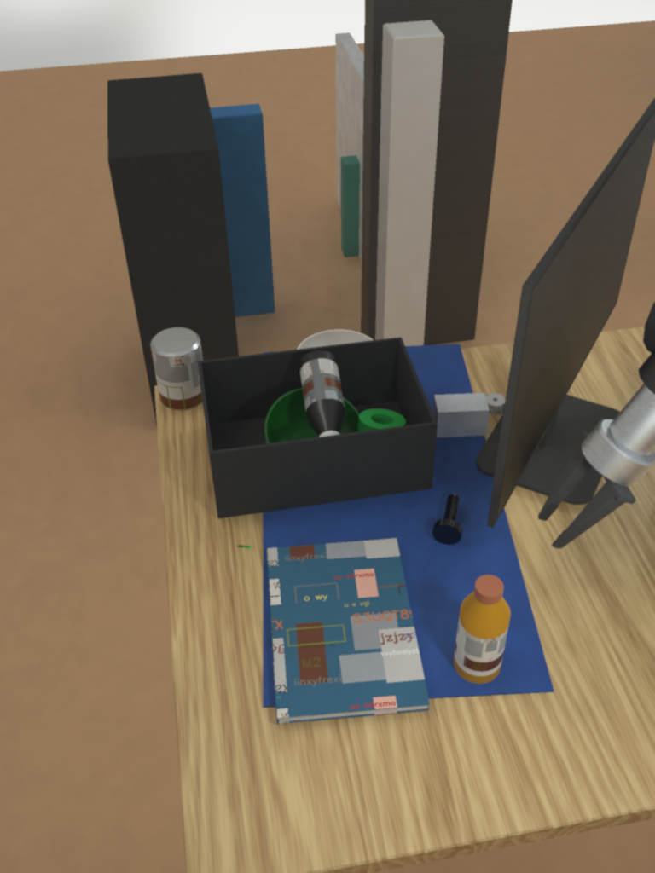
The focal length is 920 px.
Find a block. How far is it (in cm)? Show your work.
Position in the image: (460, 414)
Endpoints: (460, 394), (462, 436)
Size in the image = sqrt((462 - 460)**2 + (436 - 394)**2) = 42 px
Actual size ~ 6.2 cm
Depth = focal length * actual size / size in the image = 920 * 6.2 / 42 = 135.8 cm
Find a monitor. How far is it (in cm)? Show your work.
Position in the image: (566, 333)
Endpoints: (533, 490), (627, 135)
Size in the image = sqrt((627 - 533)**2 + (490 - 135)**2) = 367 px
Actual size ~ 47.5 cm
Depth = focal length * actual size / size in the image = 920 * 47.5 / 367 = 119.1 cm
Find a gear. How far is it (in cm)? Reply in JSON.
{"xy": [495, 403], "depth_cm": 139.7}
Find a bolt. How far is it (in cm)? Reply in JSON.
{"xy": [449, 523], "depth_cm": 118.3}
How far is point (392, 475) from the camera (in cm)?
125.3
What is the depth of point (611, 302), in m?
1.42
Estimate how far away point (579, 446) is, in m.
0.89
